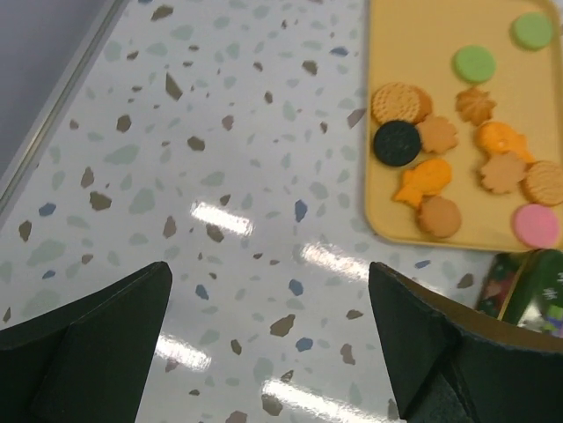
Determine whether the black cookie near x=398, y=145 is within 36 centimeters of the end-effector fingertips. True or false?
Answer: True
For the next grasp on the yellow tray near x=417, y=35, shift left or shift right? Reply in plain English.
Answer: The yellow tray near x=417, y=35 lies to the gripper's right.
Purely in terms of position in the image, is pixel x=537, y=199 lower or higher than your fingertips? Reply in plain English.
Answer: Pixel x=537, y=199 is higher in the image.
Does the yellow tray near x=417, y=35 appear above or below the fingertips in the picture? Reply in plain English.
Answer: In the picture, the yellow tray near x=417, y=35 is above the fingertips.
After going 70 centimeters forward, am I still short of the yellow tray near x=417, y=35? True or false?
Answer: False
